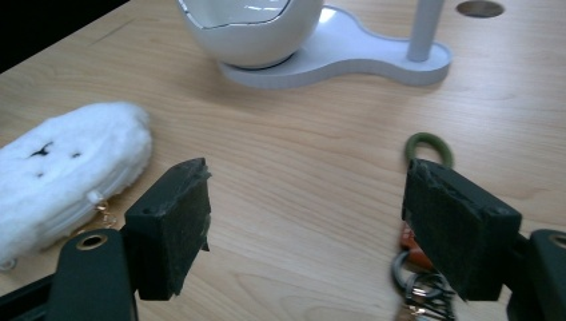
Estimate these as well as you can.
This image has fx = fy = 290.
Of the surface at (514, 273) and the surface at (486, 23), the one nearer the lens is the surface at (514, 273).
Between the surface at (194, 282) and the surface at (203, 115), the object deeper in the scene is the surface at (203, 115).
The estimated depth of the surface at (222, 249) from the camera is 185mm.
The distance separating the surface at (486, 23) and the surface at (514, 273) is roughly 357mm.
